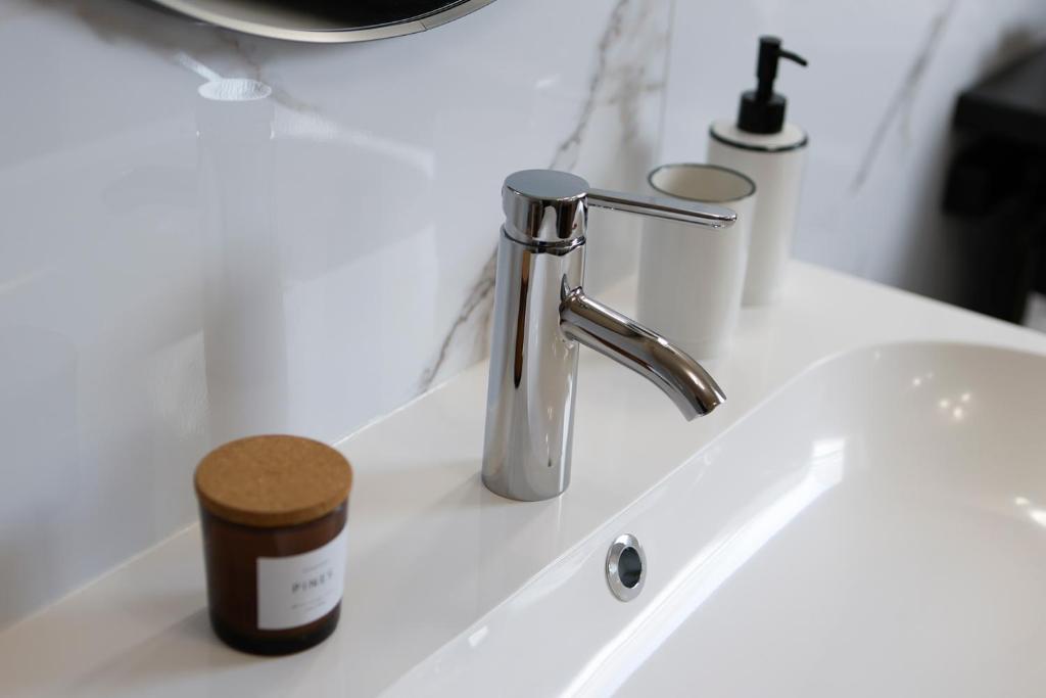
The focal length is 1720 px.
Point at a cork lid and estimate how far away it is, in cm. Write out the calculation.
Location: (273, 481)
Endpoints: (193, 481), (350, 477)
Span in the image = sqrt((350 - 193)^2 + (481 - 477)^2) = 157 px
Physical span ≈ 7.3 cm
Distance from the camera = focal length * physical span / span in the image = 1720 * 7.3 / 157 = 80.0 cm
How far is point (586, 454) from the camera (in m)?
0.992
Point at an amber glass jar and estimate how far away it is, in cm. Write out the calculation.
Location: (274, 540)
Endpoints: (274, 435), (274, 653)
Span in the image = 653 - 435 = 218 px
Physical span ≈ 10.2 cm
Distance from the camera = focal length * physical span / span in the image = 1720 * 10.2 / 218 = 80.5 cm
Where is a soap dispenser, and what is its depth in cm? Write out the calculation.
Location: (766, 169)
Endpoints: (761, 37), (768, 303)
Span in the image = sqrt((768 - 761)^2 + (303 - 37)^2) = 266 px
Physical span ≈ 17.6 cm
Distance from the camera = focal length * physical span / span in the image = 1720 * 17.6 / 266 = 113.8 cm
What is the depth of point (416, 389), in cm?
101.7
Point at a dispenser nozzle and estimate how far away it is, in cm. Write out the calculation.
Location: (764, 93)
Endpoints: (756, 132), (777, 38)
Span in the image = sqrt((777 - 756)^2 + (132 - 38)^2) = 96 px
Physical span ≈ 6.3 cm
Distance from the camera = focal length * physical span / span in the image = 1720 * 6.3 / 96 = 112.9 cm
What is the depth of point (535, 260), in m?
0.887
